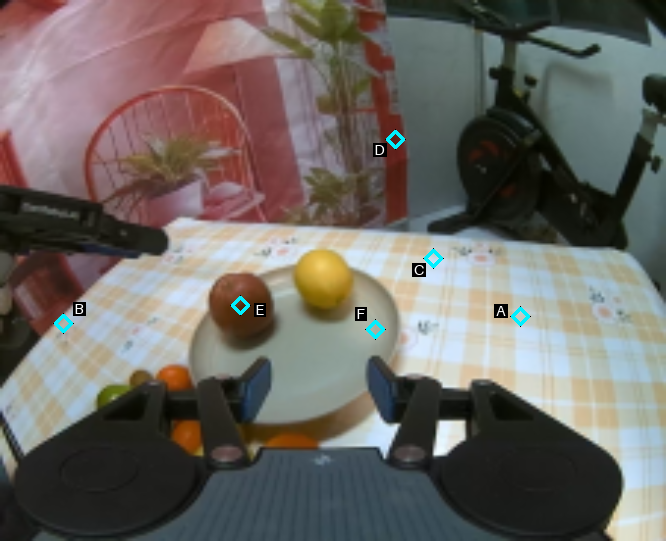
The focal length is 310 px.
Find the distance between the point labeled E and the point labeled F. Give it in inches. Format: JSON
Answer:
{"value_in": 4.9}
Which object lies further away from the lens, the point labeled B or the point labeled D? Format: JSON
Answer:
{"value": "point labeled D"}
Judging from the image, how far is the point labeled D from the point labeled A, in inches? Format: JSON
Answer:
{"value_in": 31.3}
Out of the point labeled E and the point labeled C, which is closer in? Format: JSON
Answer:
{"value": "point labeled E"}
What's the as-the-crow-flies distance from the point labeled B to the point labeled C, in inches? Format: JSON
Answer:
{"value_in": 23.4}
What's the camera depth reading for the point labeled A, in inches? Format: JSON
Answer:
{"value_in": 10.2}
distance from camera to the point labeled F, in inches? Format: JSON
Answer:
{"value_in": 11.1}
